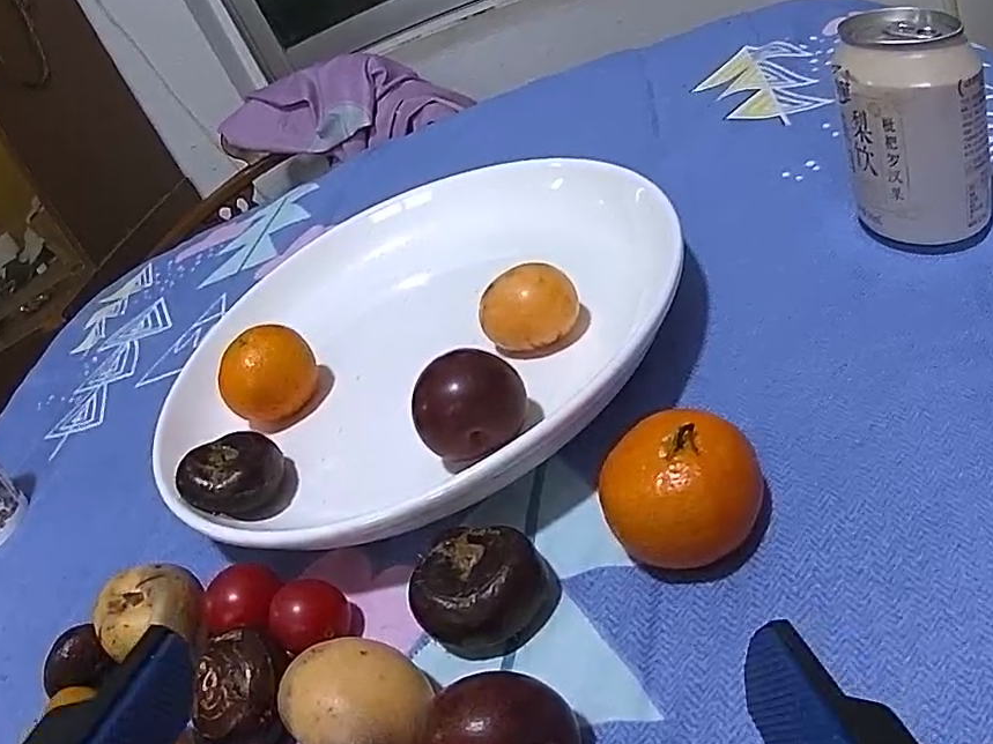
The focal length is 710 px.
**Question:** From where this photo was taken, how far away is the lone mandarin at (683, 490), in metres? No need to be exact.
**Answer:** Approx. 0.18 m.

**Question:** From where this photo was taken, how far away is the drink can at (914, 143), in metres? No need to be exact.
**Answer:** Approx. 0.21 m.

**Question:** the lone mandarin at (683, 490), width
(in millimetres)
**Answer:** Approx. 44 mm.

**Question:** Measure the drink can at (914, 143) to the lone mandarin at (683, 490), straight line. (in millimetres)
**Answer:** Approx. 168 mm.

